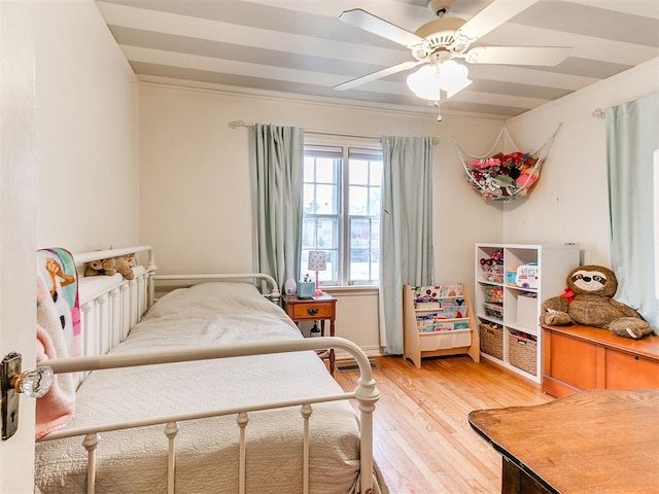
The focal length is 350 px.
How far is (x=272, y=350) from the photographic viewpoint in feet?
3.00

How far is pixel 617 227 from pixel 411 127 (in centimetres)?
188

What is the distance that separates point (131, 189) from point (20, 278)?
2324mm

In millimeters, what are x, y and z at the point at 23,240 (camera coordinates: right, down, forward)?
(-433, -9, 489)

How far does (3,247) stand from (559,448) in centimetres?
103

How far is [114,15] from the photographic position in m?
1.87

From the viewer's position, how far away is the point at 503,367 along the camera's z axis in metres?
3.12

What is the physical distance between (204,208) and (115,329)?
139 centimetres

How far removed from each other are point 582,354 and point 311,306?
1.93 metres

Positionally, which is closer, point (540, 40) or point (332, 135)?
point (540, 40)

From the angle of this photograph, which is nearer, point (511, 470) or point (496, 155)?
point (511, 470)

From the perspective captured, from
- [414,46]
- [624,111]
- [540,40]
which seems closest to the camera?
[414,46]

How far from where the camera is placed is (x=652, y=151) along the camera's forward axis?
232 centimetres

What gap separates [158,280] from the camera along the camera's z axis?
2.74 meters

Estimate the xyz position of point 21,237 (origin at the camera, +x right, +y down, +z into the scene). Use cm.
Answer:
(-43, -1, 48)

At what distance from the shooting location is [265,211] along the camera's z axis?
9.61 feet

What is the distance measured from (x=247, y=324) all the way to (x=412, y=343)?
1803 mm

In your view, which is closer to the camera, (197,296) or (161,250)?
(197,296)

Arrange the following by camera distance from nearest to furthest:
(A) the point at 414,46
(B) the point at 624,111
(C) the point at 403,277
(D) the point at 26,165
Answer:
1. (D) the point at 26,165
2. (A) the point at 414,46
3. (B) the point at 624,111
4. (C) the point at 403,277

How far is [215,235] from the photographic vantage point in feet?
9.55

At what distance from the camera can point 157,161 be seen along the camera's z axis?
278 centimetres

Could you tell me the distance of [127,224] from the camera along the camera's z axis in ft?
7.89

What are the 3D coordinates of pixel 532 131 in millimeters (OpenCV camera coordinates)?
(1949, -1110, 3314)
